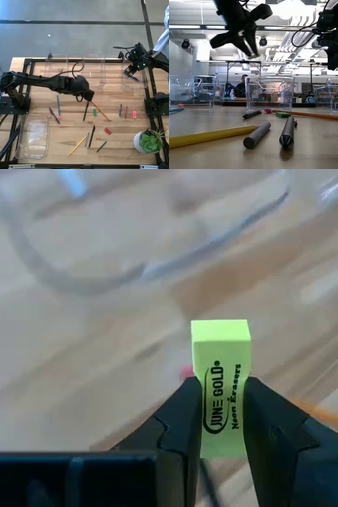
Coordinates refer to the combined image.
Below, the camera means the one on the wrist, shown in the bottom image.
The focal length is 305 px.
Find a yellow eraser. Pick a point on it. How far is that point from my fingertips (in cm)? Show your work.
Where the fingertips would meet: at (224, 394), depth ≈ 11.0 cm
Yellow eraser: at (222, 370), depth ≈ 9.8 cm
Forward = object depth - fingertip depth = 9.8 - 11.0 = -1.2 cm
Right of the fingertips ≈ -0.2 cm
Down from the fingertips ≈ -1.0 cm
Total distance = √(forward² + right² + down²) = √((-1.2)² + (-0.2)² + (-1.0)²) = 1.6 cm
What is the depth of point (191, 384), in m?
0.10
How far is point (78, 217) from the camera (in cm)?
26.2
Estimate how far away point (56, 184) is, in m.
0.26
